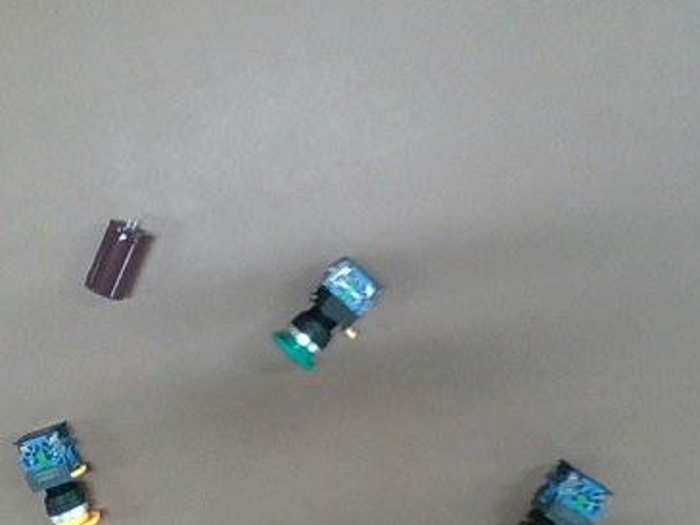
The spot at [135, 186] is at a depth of 0.52 m.
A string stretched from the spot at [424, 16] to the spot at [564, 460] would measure 0.33 m.
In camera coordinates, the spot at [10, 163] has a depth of 0.51 m.
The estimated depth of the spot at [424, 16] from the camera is 0.53 m.
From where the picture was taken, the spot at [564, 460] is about 0.56 m away.
